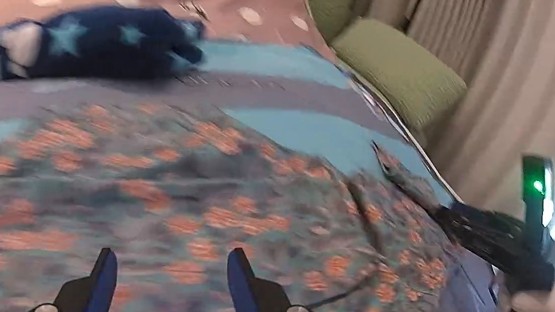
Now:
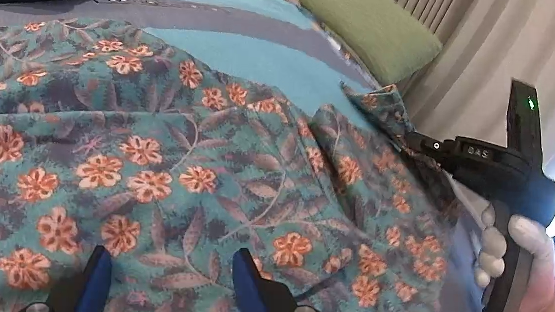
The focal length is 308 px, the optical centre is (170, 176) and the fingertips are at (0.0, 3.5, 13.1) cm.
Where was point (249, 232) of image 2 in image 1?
[311, 255]
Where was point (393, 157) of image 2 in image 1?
[410, 202]
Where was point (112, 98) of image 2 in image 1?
[221, 170]
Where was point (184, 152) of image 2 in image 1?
[268, 205]
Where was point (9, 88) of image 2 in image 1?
[146, 160]
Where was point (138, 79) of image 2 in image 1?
[237, 157]
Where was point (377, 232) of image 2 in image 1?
[392, 255]
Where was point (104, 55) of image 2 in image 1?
[209, 137]
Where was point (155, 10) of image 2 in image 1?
[230, 91]
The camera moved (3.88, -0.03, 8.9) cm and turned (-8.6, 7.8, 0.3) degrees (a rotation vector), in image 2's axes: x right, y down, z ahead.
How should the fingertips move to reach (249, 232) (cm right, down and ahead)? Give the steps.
Match in image 1: (311, 255)
Lens distortion: too large to triangulate
Estimated depth ≈ 13.9 cm
Right of the camera ≈ 3.7 cm
Down from the camera ≈ 2.6 cm
Offset = (right, down, depth) - fingertips = (3.7, 2.6, 13.9) - (0.0, 3.5, 13.1) = (3.7, -0.9, 0.8) cm
Between the fingers? maybe
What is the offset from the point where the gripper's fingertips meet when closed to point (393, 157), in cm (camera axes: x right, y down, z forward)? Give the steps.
Match in image 1: (410, 202)
Lens distortion: too large to triangulate
Estimated depth ≈ 24.1 cm
Right of the camera ≈ 21.6 cm
Down from the camera ≈ -1.9 cm
Offset = (right, down, depth) - fingertips = (21.6, -1.9, 24.1) - (0.0, 3.5, 13.1) = (21.6, -5.4, 11.0) cm
Between the fingers? no
